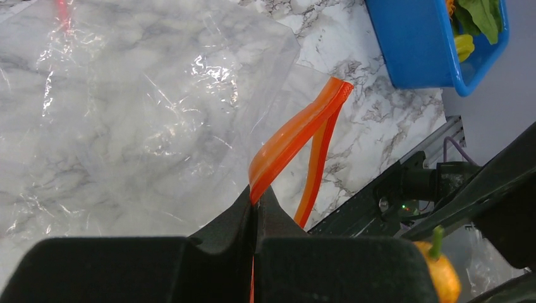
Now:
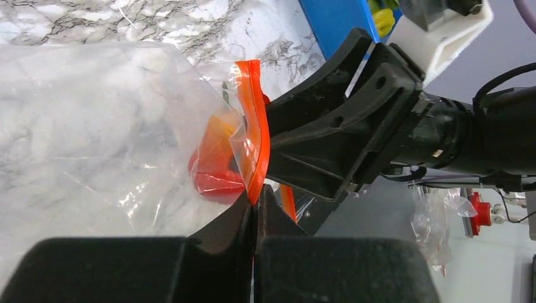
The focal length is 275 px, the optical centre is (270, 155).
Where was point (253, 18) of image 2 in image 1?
[324, 36]
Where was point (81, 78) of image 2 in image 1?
[161, 83]
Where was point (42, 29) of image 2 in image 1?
[134, 35]
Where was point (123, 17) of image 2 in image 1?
[205, 27]
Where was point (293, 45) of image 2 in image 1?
[361, 66]
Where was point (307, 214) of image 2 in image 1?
hidden
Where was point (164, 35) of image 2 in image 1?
[240, 47]
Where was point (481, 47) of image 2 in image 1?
out of view
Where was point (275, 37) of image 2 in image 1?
[344, 56]
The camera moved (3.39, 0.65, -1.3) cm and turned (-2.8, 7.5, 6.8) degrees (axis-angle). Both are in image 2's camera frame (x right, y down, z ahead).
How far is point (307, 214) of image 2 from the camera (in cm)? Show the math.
Match in image 1: hidden, so can't triangulate
Depth ≈ 50.3 cm
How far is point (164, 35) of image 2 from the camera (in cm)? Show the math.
Match in image 1: (240, 47)
Lens distortion: small
Without the rotation = (240, 47) rotated by (2.8, -7.5, -6.8) degrees = (188, 35)
Shift in x = 188 − 164 = 24 px
Pixels from centre = 188 − 270 = -82 px
Depth = (focal length × move right − pixels from centre × move ahead) / shift = (275 × 3.39 − (-82) × (-1.3)) / 24 = (932.25 − 106.6) / 24 = 825.65 / 24 = 34.4 cm
